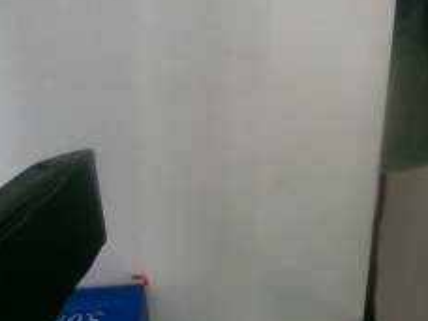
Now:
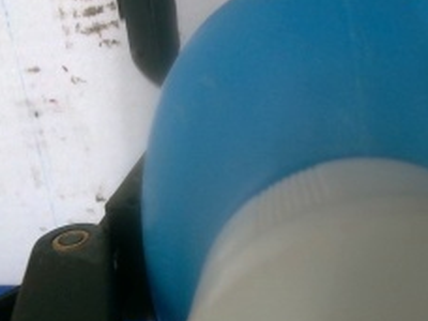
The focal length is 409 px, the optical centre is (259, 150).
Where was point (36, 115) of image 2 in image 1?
out of view
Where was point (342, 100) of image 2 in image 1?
out of view
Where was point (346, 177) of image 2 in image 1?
out of view
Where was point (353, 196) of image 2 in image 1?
out of view
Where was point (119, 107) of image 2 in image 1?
out of view
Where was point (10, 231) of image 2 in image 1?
out of view
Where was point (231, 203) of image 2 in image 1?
out of view
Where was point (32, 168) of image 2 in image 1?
out of view
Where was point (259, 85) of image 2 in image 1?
out of view
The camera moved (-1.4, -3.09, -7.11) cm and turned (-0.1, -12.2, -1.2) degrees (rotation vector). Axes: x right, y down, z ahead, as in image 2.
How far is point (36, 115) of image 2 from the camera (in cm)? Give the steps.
In image 1: out of view, so can't triangulate
Depth: about 29.2 cm
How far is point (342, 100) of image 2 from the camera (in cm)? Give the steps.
In image 1: out of view, so can't triangulate
Depth: about 8.2 cm
